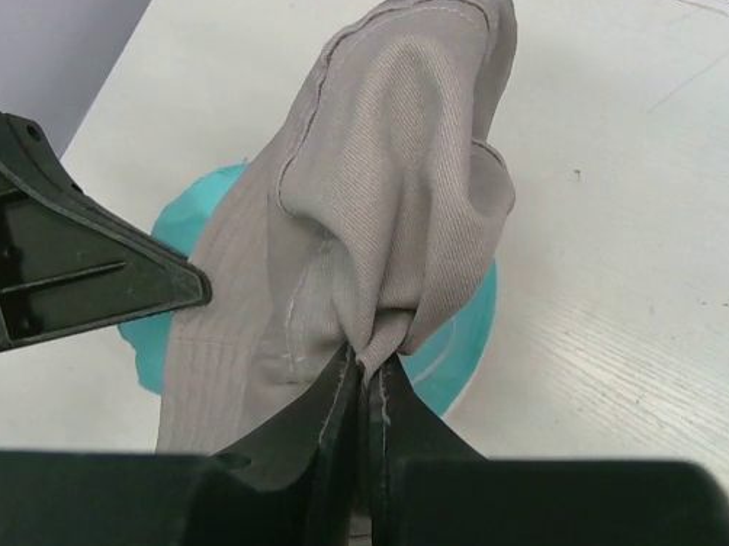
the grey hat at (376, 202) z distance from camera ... 12.4 centimeters
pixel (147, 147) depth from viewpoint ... 62.3 centimeters
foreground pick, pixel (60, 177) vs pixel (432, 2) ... Pixel (432, 2)
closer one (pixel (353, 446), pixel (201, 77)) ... Pixel (353, 446)
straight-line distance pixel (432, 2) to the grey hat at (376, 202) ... 5.4 centimeters
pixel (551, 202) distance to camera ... 47.0 centimeters
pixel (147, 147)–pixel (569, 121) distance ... 43.1 centimeters
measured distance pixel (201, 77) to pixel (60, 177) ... 39.2 centimeters
